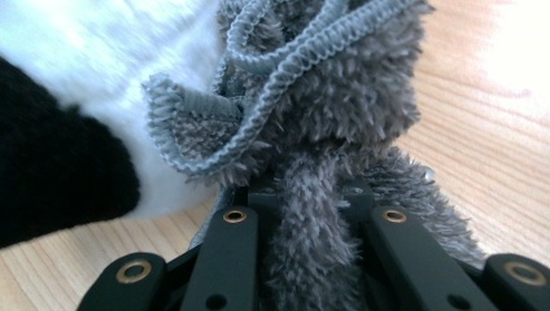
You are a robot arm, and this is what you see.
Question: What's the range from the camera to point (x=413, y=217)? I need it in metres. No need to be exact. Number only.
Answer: 0.07

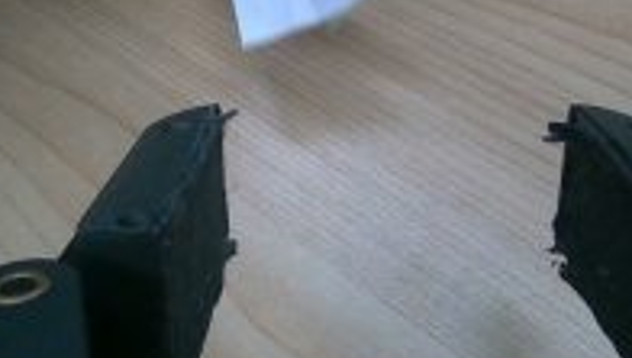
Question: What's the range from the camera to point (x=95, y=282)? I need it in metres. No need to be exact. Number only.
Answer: 0.07

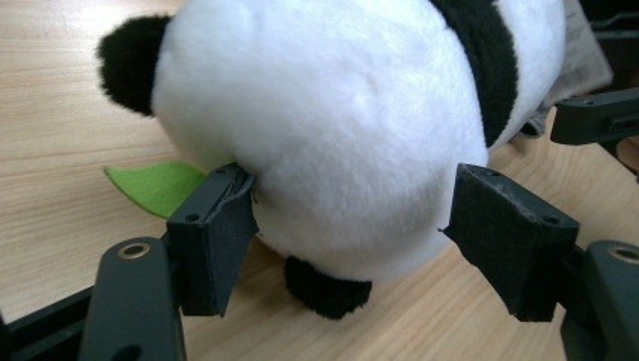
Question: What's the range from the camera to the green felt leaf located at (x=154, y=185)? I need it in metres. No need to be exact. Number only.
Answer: 0.15

